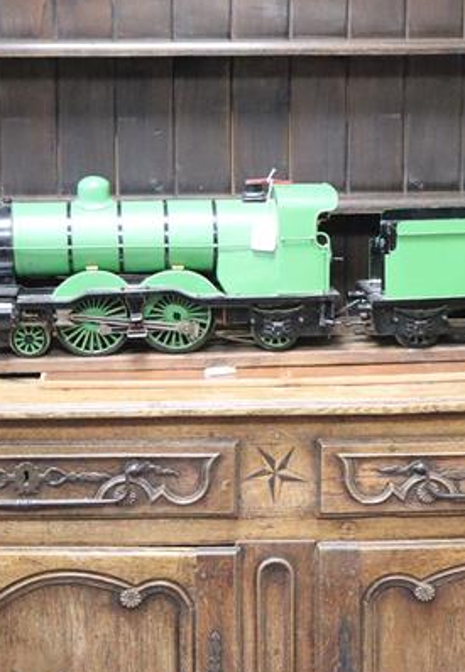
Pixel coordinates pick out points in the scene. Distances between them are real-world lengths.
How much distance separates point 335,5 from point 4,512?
3.96 feet

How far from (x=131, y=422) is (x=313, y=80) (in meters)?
0.92

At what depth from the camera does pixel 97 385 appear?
8.02ft

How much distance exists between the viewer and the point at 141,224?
260cm

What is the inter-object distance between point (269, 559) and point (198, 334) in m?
0.43

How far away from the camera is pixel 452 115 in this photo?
2937 millimetres

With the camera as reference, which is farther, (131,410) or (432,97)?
(432,97)

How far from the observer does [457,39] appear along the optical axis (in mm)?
2769

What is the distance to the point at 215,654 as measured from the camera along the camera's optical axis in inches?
96.0

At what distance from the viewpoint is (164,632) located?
8.02ft

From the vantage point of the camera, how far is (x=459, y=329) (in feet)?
8.63

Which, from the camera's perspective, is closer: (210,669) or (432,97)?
(210,669)

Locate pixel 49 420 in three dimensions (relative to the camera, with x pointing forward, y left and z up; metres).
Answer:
(2.36, 0.29, -0.14)

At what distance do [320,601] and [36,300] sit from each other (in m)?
0.71

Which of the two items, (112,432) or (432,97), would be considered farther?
(432,97)

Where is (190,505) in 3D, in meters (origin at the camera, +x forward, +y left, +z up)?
(2.40, 0.07, -0.28)

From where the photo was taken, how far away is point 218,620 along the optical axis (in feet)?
7.97

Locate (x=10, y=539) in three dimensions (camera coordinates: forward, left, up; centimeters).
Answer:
(242, 37, -34)

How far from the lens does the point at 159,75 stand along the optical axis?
2.93 meters

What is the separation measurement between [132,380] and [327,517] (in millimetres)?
399

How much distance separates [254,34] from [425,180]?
455 millimetres
